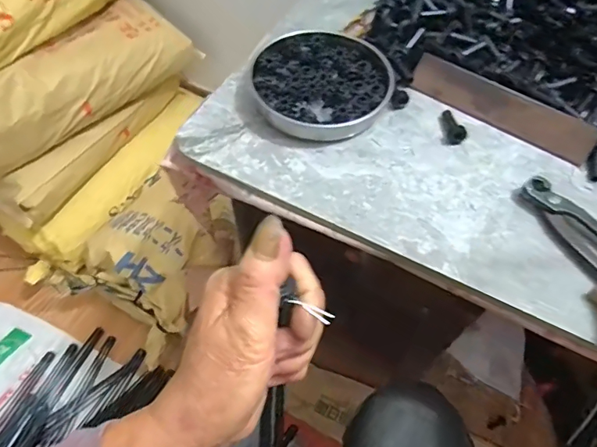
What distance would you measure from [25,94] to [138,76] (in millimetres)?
268

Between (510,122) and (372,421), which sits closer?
(510,122)

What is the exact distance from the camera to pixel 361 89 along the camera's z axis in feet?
1.558

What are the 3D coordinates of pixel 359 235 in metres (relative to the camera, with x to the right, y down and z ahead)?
(0.052, 0.010, 0.395)

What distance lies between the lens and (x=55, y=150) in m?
1.080

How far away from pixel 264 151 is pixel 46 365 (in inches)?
38.28

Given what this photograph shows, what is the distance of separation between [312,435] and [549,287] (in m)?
0.781

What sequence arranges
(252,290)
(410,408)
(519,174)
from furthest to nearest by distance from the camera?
(410,408)
(519,174)
(252,290)

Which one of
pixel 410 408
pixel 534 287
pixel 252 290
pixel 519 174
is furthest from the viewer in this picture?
pixel 410 408

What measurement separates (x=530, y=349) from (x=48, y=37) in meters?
1.305

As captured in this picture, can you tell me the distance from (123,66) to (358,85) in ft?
2.672

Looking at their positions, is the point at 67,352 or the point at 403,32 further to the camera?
the point at 67,352

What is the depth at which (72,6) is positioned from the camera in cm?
100.5

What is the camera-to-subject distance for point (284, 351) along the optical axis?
0.823ft

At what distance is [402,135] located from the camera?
1.479 ft

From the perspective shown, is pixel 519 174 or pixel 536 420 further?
pixel 536 420

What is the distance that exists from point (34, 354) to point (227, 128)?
973 mm

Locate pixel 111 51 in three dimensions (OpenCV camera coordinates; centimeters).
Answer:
(-43.4, -39.8, 107.7)

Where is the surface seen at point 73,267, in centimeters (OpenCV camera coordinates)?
(-57.8, 11.3, 118.9)

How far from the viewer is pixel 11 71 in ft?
3.016

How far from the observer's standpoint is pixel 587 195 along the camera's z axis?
0.416 meters

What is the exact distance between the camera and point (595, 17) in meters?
0.492

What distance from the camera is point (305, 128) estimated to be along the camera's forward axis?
17.53 inches
